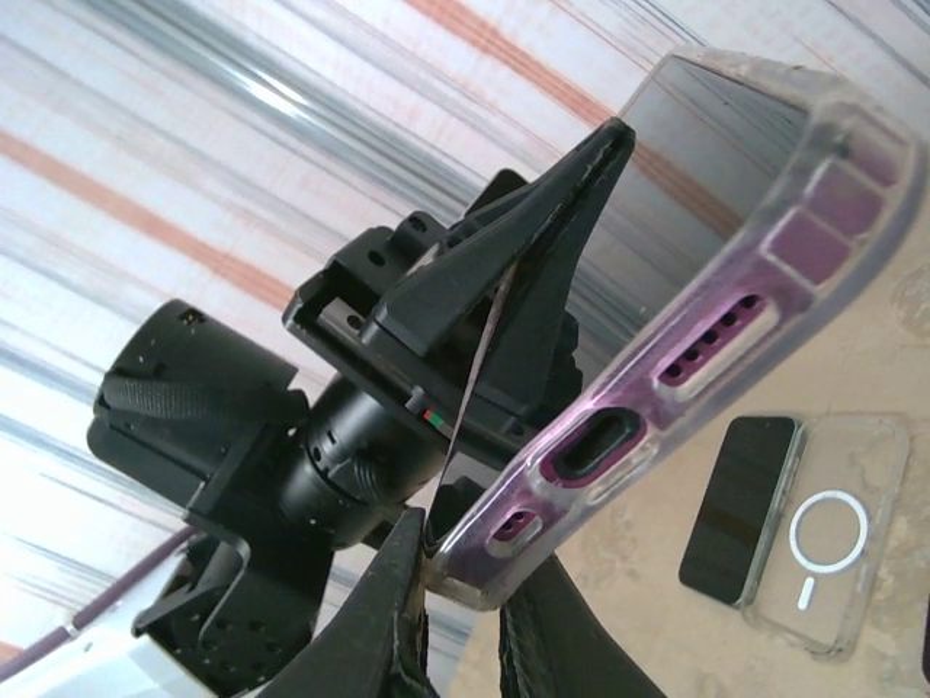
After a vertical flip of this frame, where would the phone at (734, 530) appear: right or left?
right
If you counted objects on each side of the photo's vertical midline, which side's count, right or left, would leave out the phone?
left
